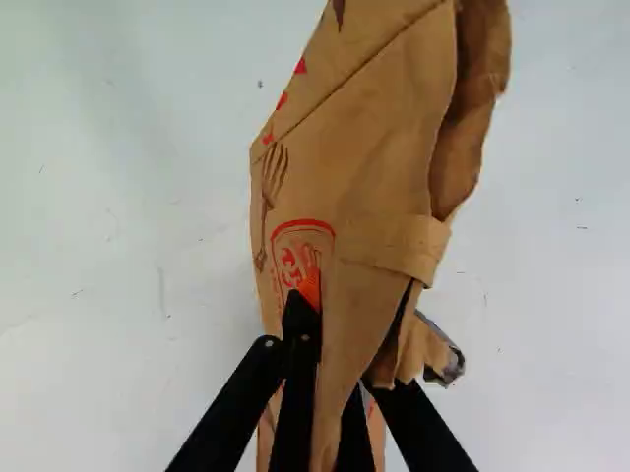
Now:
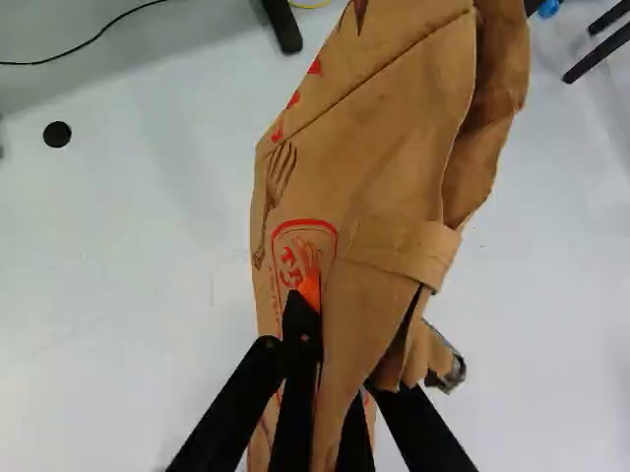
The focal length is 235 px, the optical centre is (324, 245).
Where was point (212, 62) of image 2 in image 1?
out of view
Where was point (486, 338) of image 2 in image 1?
[575, 363]
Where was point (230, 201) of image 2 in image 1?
[189, 141]
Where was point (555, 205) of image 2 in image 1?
out of view
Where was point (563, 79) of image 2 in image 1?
out of view
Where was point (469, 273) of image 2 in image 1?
[563, 270]
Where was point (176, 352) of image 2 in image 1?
[108, 390]
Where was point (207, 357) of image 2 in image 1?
[157, 398]
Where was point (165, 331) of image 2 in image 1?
[88, 358]
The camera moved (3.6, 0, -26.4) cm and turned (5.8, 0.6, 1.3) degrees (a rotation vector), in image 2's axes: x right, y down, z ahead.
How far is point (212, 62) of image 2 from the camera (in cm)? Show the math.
In image 1: out of view, so can't triangulate
Depth by eye ≈ 67.5 cm
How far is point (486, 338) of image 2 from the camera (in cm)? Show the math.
In image 1: (575, 363)
Lens distortion: too large to triangulate
Depth by eye ≈ 73.7 cm
